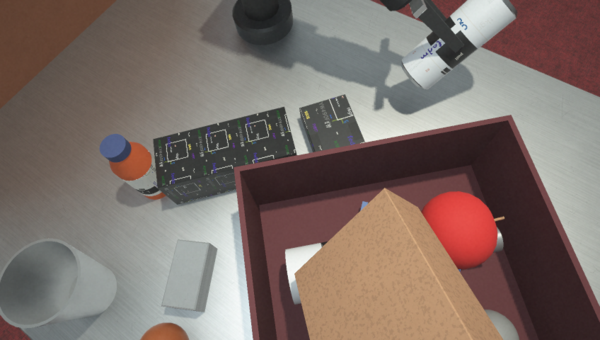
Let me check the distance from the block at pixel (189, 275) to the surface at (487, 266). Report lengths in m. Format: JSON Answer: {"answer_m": 0.355}
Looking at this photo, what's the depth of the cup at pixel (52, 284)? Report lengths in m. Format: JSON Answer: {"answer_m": 0.461}
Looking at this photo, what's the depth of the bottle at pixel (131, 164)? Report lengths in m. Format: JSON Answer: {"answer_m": 0.445}
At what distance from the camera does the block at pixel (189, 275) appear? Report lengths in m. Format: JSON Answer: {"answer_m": 0.447}
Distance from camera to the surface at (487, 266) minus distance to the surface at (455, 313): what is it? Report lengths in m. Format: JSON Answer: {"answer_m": 0.225}
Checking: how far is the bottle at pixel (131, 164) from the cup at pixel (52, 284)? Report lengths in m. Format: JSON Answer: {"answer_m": 0.178}
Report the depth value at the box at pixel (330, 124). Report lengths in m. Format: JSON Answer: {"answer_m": 0.523}
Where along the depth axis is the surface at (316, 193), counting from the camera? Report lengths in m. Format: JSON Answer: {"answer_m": 0.509}
